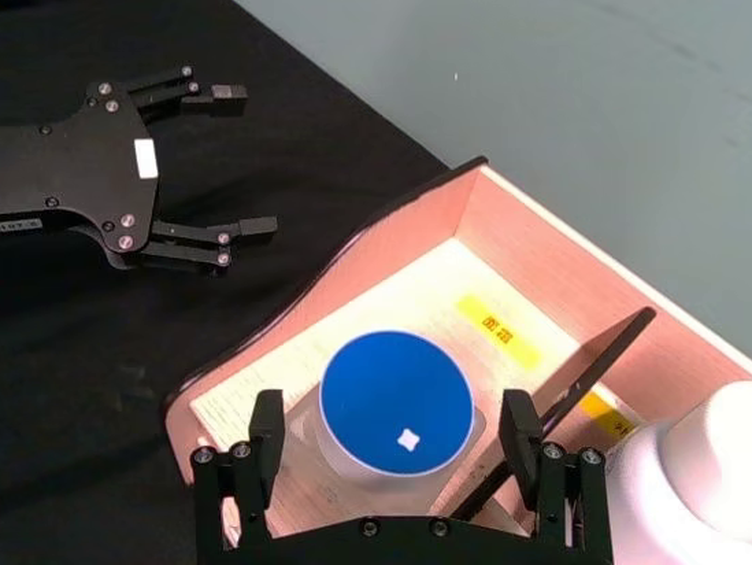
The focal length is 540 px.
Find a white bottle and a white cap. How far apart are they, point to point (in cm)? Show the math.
White bottle: pixel (707, 488), depth ≈ 13.5 cm
White cap: pixel (734, 458), depth ≈ 13.0 cm
Gap in the image plane ≈ 1.0 cm
Depth gap = 13.5 − 13.0 = 0.5 cm
Total distance = √(gap in the image plane² + depth gap²) = √(1.0² + 0.5²) = 1.1 cm
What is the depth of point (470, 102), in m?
0.46
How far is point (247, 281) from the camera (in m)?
0.38
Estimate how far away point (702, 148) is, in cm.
33.5
